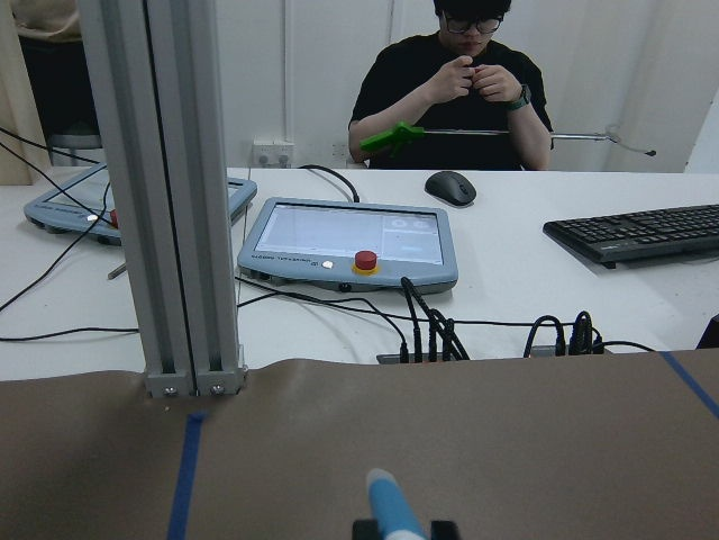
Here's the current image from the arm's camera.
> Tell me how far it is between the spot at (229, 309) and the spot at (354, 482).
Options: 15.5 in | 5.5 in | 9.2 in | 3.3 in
5.5 in
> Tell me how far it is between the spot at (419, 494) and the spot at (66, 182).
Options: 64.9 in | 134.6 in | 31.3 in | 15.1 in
31.3 in
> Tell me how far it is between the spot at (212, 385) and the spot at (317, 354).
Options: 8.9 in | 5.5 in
8.9 in
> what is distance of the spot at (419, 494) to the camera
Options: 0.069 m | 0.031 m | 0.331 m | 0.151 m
0.331 m
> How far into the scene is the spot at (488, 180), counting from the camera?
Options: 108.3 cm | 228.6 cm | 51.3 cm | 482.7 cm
108.3 cm
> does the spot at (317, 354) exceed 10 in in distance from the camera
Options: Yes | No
Yes
